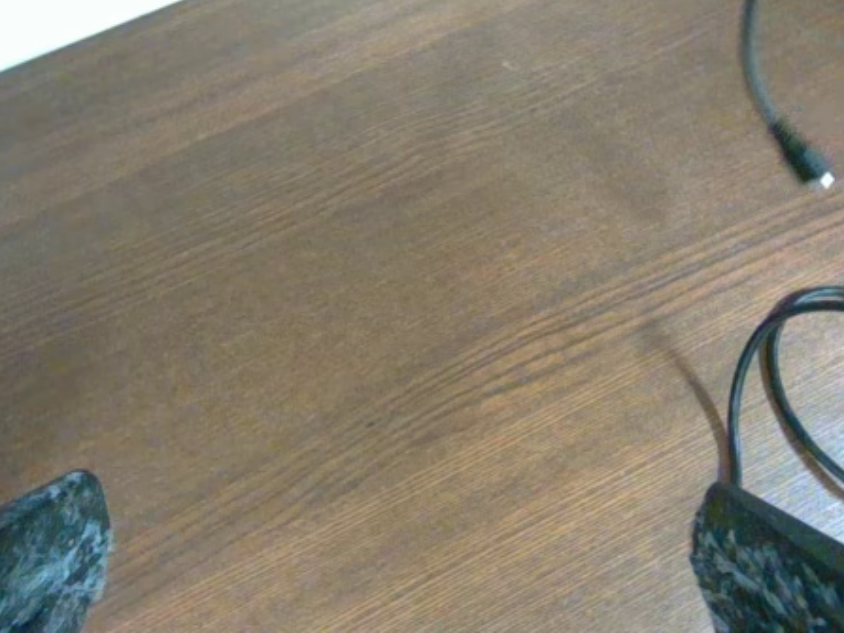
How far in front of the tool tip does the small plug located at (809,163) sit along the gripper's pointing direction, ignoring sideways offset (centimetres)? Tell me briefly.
34.5 cm ahead.

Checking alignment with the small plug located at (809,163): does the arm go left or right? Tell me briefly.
From what I can see, right.

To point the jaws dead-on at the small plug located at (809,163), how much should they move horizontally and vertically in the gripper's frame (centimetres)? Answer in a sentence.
It's 27.3 cm to the right and 3.2 cm down in the gripper's frame.

